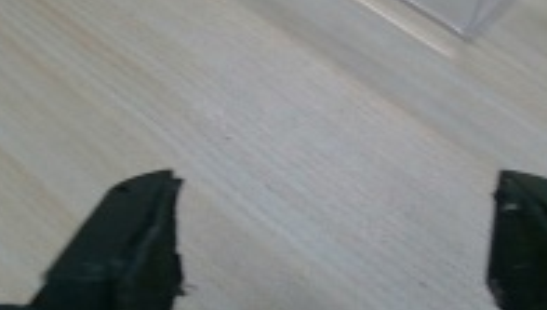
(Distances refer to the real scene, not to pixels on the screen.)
Pixel x=341, y=308 and pixel x=319, y=9 are ten centimetres apart.
From the lens, pixel x=319, y=9 is about nineteen centimetres away.
Pixel x=425, y=34 appears at a camera distance of nineteen centimetres.
In the comparison between pixel x=486, y=90 and pixel x=341, y=308, the closer to the camera is pixel x=341, y=308.
